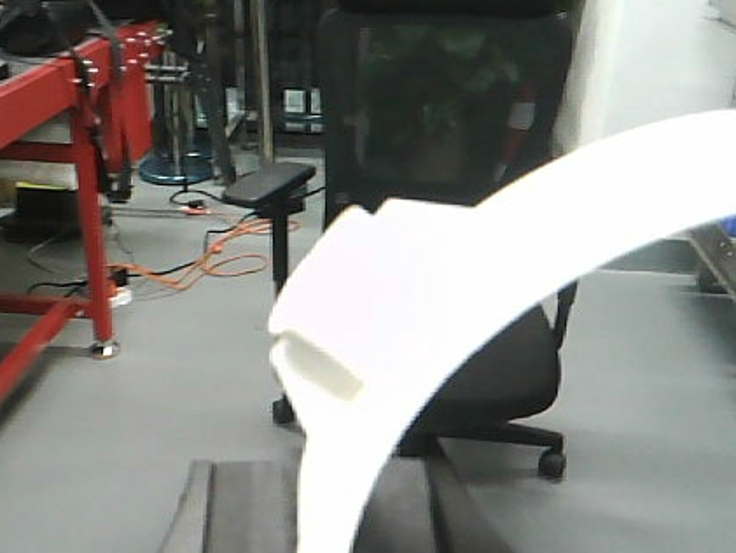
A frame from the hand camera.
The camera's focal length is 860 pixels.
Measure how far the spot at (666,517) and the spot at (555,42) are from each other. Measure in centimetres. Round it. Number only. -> 95
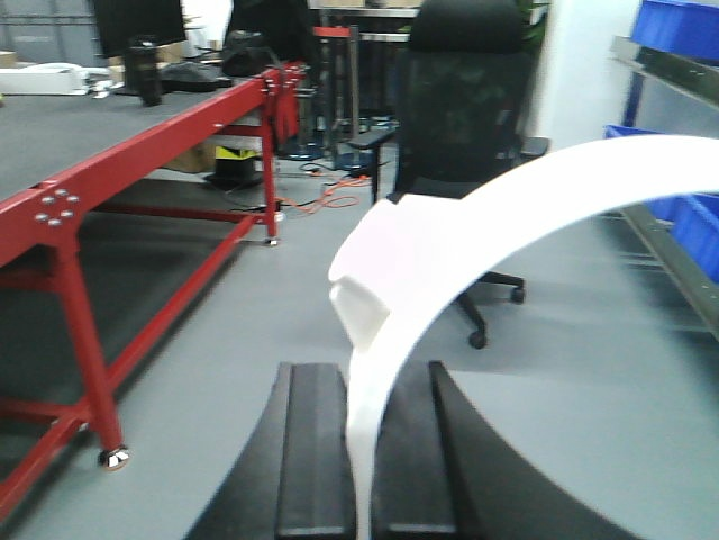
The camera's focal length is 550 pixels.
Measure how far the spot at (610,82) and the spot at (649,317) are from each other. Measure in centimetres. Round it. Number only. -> 121
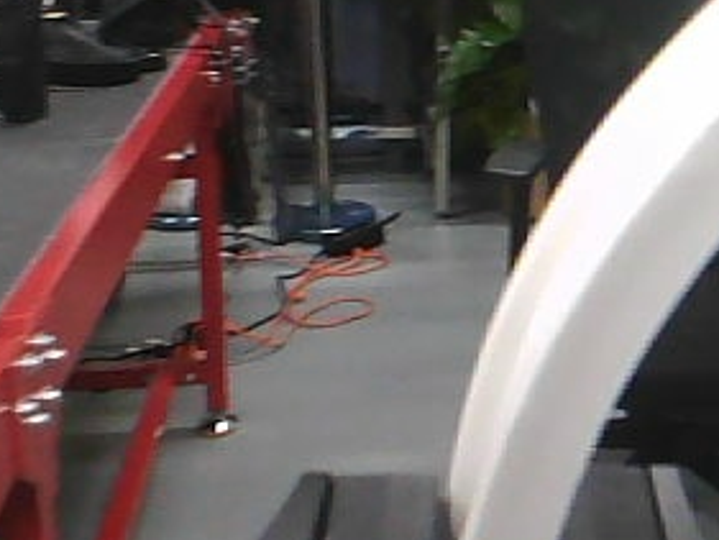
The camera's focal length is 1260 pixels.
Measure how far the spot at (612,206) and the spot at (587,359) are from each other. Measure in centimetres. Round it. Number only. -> 1
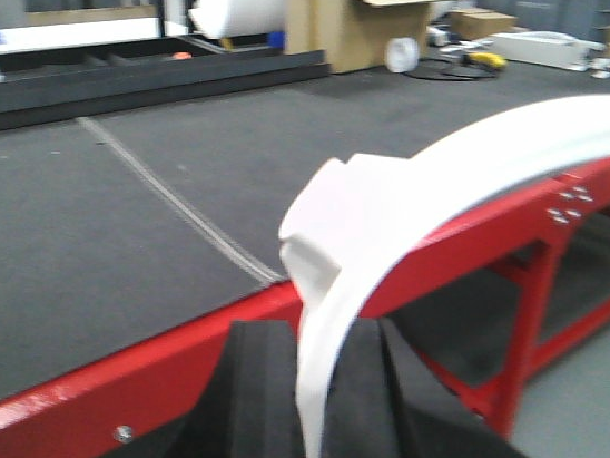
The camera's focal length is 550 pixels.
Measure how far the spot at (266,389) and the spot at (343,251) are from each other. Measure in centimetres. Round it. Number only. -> 3
